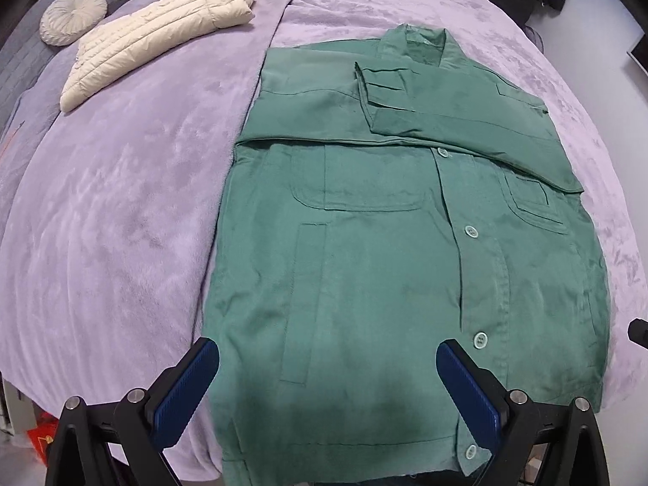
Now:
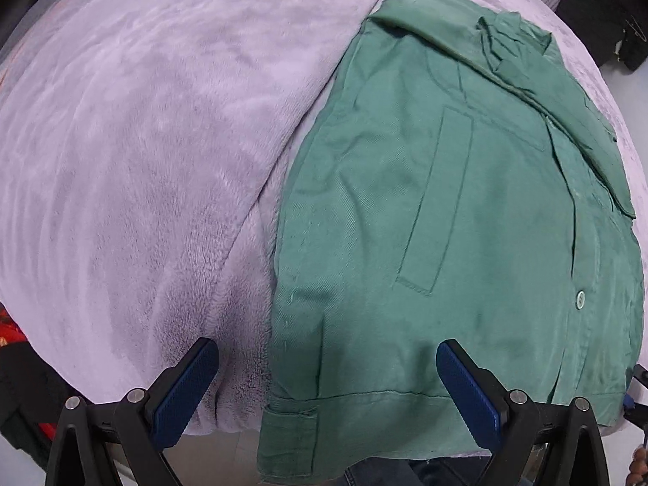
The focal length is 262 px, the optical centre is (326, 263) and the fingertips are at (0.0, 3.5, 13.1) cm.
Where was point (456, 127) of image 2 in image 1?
[311, 244]
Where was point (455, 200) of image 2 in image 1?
[313, 315]
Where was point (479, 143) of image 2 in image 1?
[334, 250]
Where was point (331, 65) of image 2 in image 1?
[210, 227]
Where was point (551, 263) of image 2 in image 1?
[428, 326]
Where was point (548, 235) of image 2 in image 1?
[420, 303]
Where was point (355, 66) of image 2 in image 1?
[228, 214]
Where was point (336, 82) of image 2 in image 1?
[217, 241]
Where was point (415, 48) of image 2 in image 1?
[280, 158]
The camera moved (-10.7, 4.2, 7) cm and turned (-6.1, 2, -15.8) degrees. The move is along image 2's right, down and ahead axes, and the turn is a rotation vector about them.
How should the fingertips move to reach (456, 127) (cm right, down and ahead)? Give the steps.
Match in image 1: (311, 244)
Lens distortion: too large to triangulate
Estimated depth ≈ 15.1 cm
Right of the camera ≈ 9.2 cm
Down from the camera ≈ -9.7 cm
From the fingertips = (right, down, depth) - fingertips = (9.2, -9.7, 15.1) - (0.0, 3.5, 13.1) = (9.2, -13.2, 2.0) cm
Between the fingers? no
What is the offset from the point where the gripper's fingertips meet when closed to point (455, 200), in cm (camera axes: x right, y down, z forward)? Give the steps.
Match in image 1: (313, 315)
Lens distortion: too large to triangulate
Estimated depth ≈ 13.7 cm
Right of the camera ≈ 7.5 cm
Down from the camera ≈ -3.7 cm
From the fingertips = (right, down, depth) - fingertips = (7.5, -3.7, 13.7) - (0.0, 3.5, 13.1) = (7.5, -7.2, 0.6) cm
Between the fingers? no
